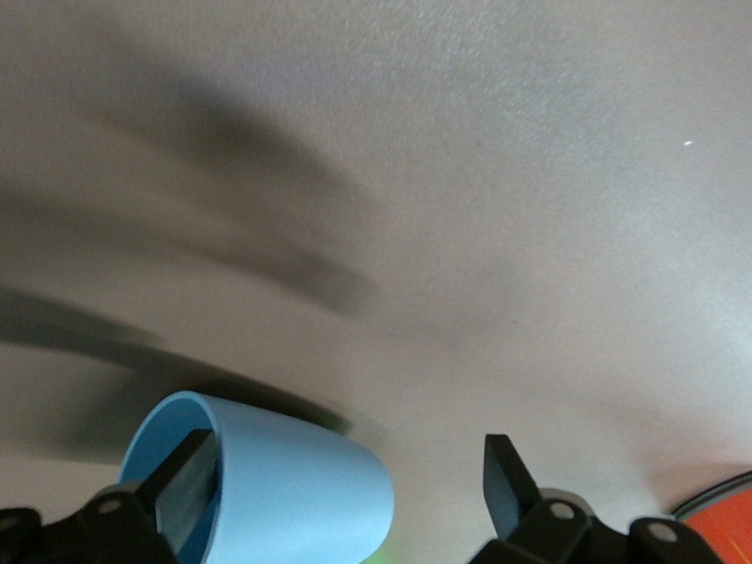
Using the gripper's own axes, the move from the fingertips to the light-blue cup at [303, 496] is 1.7cm to the left, 1.4cm down and 0.0cm forward.
